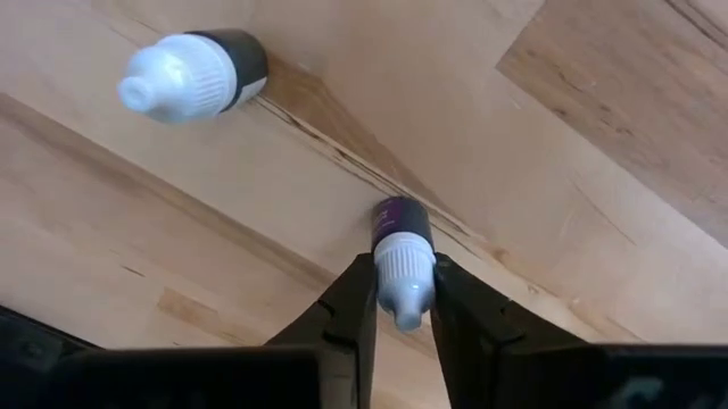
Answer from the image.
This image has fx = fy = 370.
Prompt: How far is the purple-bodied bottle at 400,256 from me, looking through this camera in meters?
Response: Roughly 0.094 metres.

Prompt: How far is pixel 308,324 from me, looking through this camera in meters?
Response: Roughly 0.066 metres.

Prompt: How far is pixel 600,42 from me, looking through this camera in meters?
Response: Roughly 0.097 metres.

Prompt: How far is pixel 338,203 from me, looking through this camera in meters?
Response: Roughly 0.122 metres.

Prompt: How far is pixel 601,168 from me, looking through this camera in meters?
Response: Roughly 0.112 metres.

